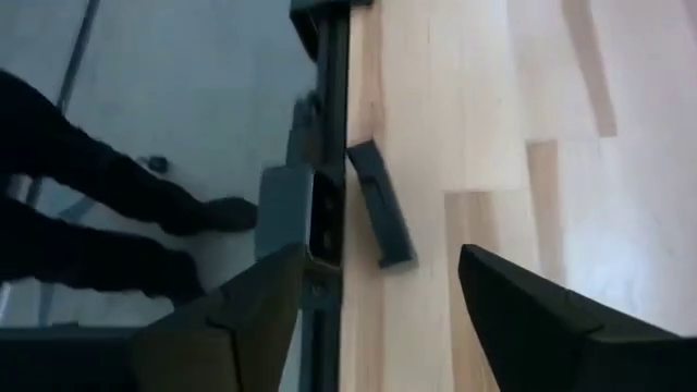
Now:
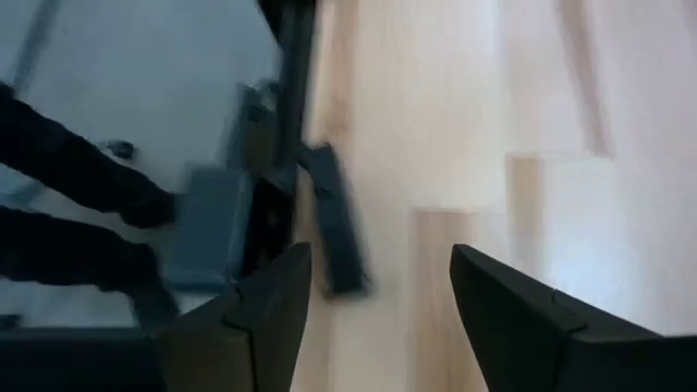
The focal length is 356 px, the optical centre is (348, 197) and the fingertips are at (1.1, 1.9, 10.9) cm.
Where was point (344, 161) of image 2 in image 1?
[382, 155]
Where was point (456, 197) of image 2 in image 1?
[482, 179]
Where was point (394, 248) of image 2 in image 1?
[430, 225]
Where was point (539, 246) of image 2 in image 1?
[557, 221]
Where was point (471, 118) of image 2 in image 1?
[490, 109]
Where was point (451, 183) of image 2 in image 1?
[477, 167]
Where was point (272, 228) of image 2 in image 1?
[330, 213]
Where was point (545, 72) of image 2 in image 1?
[555, 65]
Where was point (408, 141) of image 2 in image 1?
[436, 133]
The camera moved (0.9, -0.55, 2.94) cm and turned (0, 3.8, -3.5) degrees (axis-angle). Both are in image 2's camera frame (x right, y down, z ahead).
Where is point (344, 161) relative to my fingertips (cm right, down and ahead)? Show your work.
In image 1: (382, 155)
Lens distortion: small
Corrected for the turn = (382, 155) rotated by (0, -3.8, 3.5) degrees = (361, 157)
Parallax in x = 361 - 344 = 17 px
Pixels from centre = 361 - 348 = 13 px
Depth = (focal length * move right - pixels from centre * move ahead) / parallax = (356 * 0.9 - 13 * 2.94) / 17 = (320.4 - 38.22) / 17 = 282.18 / 17 = 16.6 cm
Right of the camera = (x - centre x) * depth / focal length = (344 - 348) * 16.6 / 356 = -0.2 cm
Down from the camera = (y - centre y) * depth / focal length = (161 - 197) * 16.6 / 356 = -1.7 cm
From the fingertips = (right, down, depth) - fingertips = (-0.2, -1.7, 16.6) - (1.1, 1.9, 10.9) = (-1.3, -3.6, 5.7) cm
Between the fingers? no
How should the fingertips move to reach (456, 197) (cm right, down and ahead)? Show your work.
In image 1: (482, 179)
Lens distortion: small
Corrected for the turn = (482, 179) rotated by (0, -3.8, 3.5) degrees = (456, 187)
Parallax in y = 187 - 197 = -10 px
Pixels from centre = 187 - 197 = -10 px
Depth = (focal length * move down - pixels from centre * move ahead) / parallax = (356 * (-0.55) - (-10) * 2.94) / (-10) = (-195.8 - (-29.4)) / (-10) = -166.4 / (-10) = 16.6 cm
Right of the camera = (x - centre x) * depth / focal length = (456 - 348) * 16.6 / 356 = 5.0 cm
Down from the camera = (y - centre y) * depth / focal length = (197 - 197) * 16.6 / 356 = 0.0 cm
From the fingertips = (right, down, depth) - fingertips = (5.0, 0.0, 16.6) - (1.1, 1.9, 10.9) = (3.9, -1.9, 5.7) cm
Between the fingers? no
